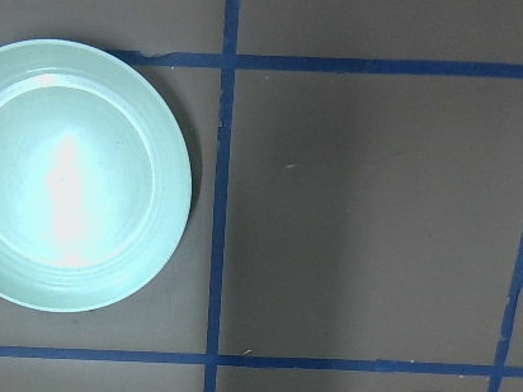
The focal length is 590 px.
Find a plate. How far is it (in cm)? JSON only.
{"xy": [57, 176], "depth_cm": 44.6}
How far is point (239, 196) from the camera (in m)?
0.453
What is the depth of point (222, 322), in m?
0.485
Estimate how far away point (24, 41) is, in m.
0.397
